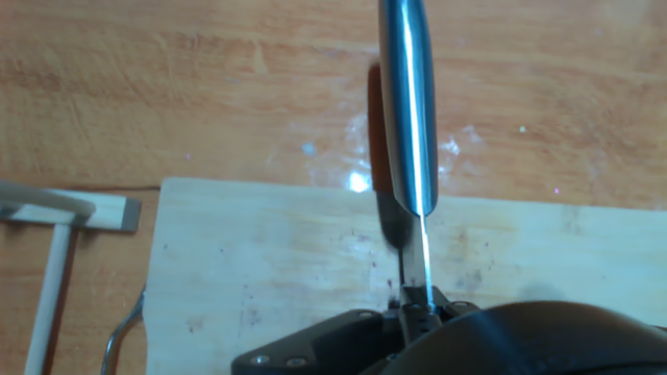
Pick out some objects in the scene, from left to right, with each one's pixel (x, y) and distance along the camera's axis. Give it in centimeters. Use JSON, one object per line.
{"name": "white hammer", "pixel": [64, 209], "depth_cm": 25.0}
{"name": "curved metal utensil", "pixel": [109, 359], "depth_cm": 27.7}
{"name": "light wooden board", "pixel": [237, 268], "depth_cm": 27.0}

